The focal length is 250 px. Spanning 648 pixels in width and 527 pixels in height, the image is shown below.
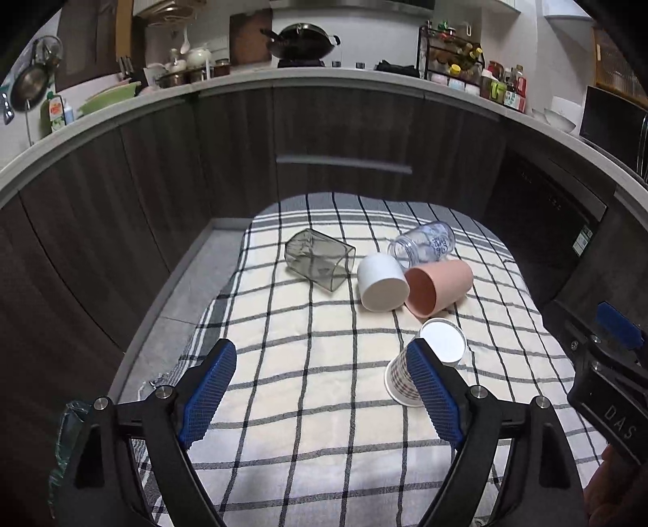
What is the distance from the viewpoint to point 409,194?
1.043m

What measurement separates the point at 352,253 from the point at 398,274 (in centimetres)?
8.4

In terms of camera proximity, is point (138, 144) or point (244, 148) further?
point (244, 148)

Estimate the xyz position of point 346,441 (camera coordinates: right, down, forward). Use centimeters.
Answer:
(2.6, 17.5, 22.2)

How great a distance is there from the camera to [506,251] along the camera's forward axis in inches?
18.77

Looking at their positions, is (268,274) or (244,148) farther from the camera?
(244,148)

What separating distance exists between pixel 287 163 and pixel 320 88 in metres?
0.363

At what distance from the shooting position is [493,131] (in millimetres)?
746

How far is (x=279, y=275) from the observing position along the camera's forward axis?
15.70 inches

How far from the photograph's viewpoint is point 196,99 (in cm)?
78.8

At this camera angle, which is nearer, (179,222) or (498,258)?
(498,258)

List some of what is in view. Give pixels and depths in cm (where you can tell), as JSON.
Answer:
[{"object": "smoky square tumbler", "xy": [319, 259], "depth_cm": 35.0}, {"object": "plaid paper cup", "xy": [443, 340], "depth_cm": 21.2}, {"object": "pink cup", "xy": [439, 285], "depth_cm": 30.2}, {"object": "white cup", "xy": [383, 281], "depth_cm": 31.2}, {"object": "clear printed glass jar", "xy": [423, 243]}, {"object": "checked cloth", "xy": [307, 365], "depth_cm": 28.9}]

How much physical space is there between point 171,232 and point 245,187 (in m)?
0.413

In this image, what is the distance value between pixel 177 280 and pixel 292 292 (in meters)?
0.877

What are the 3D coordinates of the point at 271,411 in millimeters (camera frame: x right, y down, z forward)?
(-56, 151, 244)

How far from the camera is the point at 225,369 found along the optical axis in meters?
0.097

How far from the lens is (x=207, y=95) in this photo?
30.77 inches

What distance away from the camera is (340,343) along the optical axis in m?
0.312
